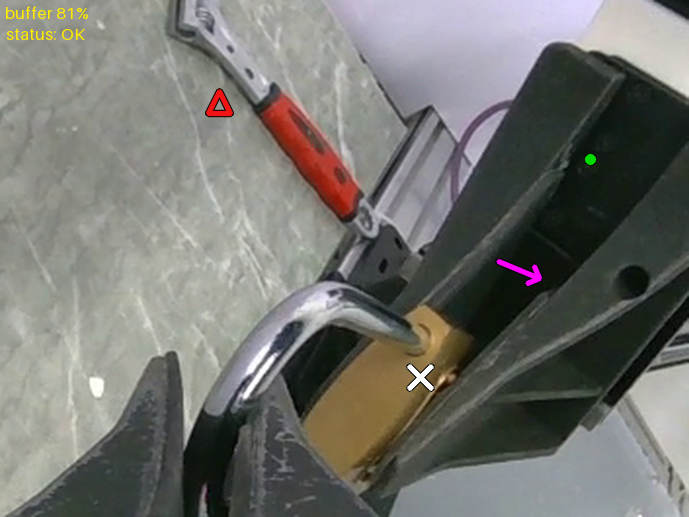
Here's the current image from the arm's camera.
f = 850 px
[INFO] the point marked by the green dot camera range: 0.241 metres
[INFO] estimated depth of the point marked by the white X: 0.197 metres
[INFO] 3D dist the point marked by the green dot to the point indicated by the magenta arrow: 0.036 metres
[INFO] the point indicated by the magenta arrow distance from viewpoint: 0.250 metres
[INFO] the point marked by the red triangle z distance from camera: 0.552 metres
